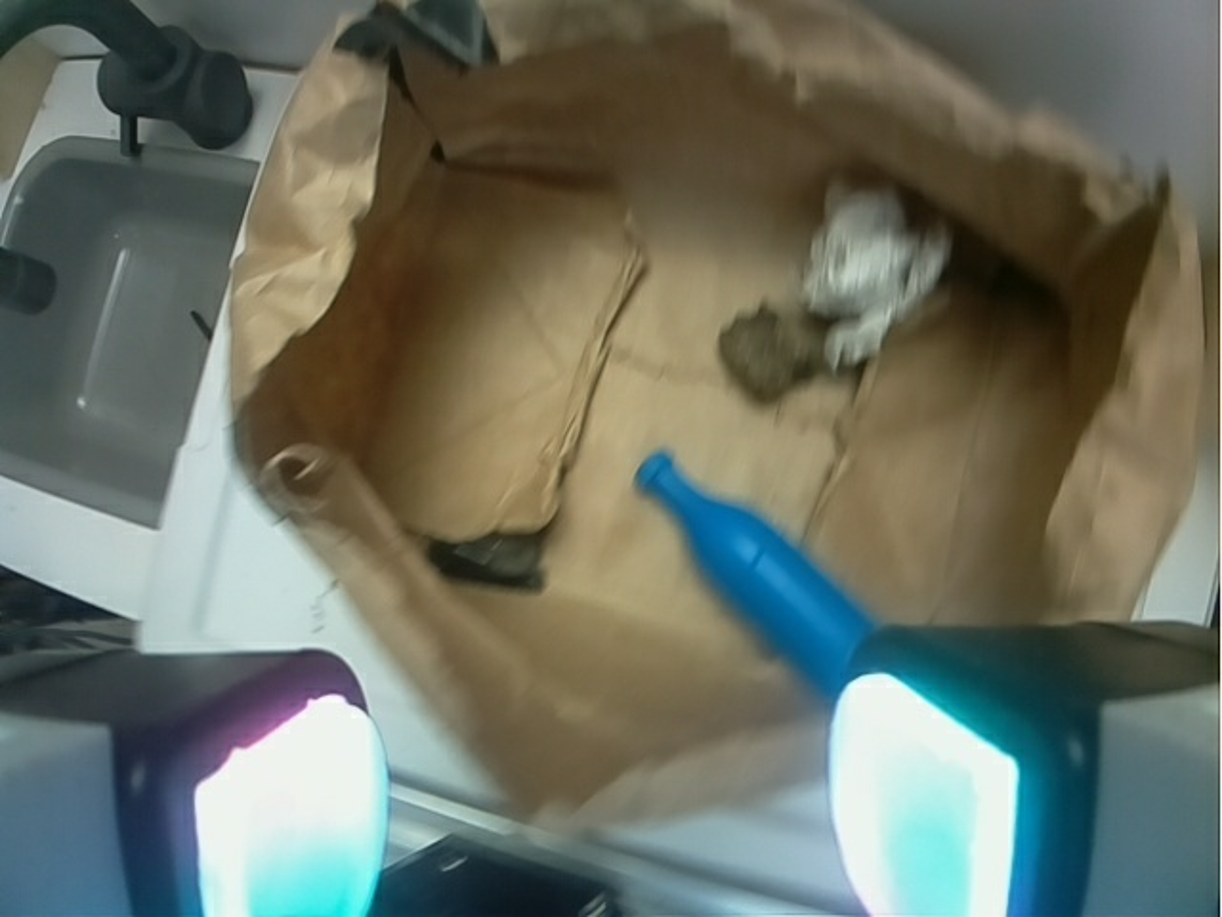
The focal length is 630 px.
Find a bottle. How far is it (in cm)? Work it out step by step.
Pixel: (760, 568)
Endpoints: (723, 597), (781, 537)
Size in the image = √((781 - 723)² + (597 - 537)²) = 83 px
Physical size ≈ 3.1 cm
Depth = focal length · physical size / size in the image = 630 · 3.1 / 83 = 23.5 cm
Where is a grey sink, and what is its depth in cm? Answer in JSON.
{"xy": [115, 316], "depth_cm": 35.2}
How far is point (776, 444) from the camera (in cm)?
25.7
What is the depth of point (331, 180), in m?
0.159
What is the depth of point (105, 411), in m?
0.348
